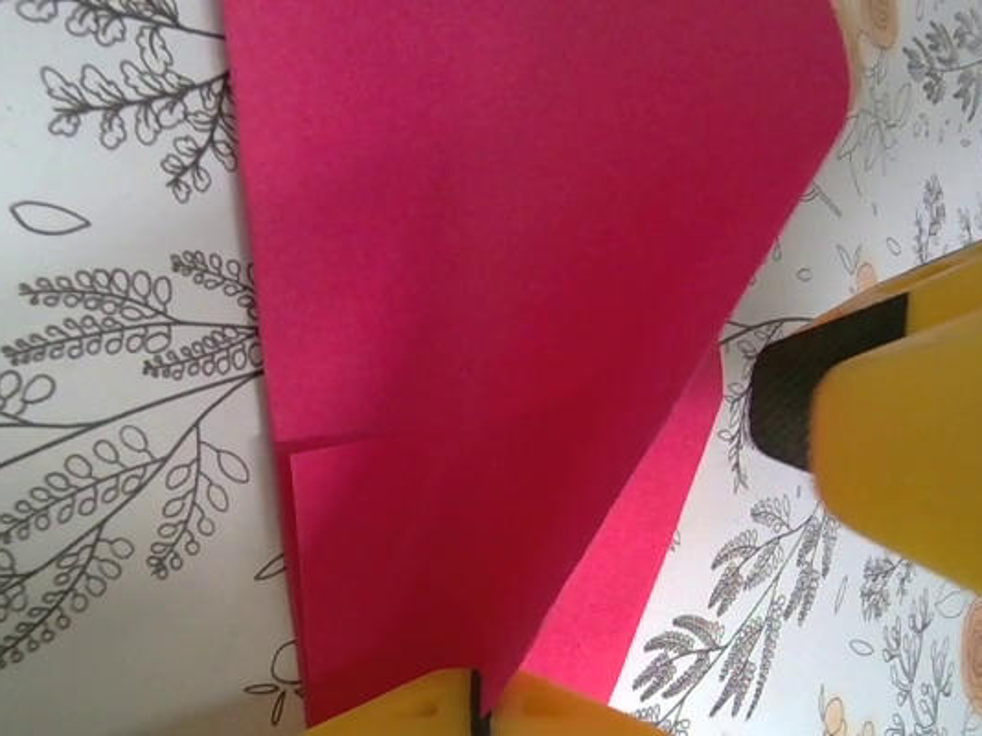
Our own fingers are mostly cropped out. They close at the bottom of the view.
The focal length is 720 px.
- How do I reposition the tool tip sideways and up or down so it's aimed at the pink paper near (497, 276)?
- 0.3 centimetres right and 4.8 centimetres up.
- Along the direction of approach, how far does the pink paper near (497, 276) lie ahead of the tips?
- Something like 3.6 centimetres.
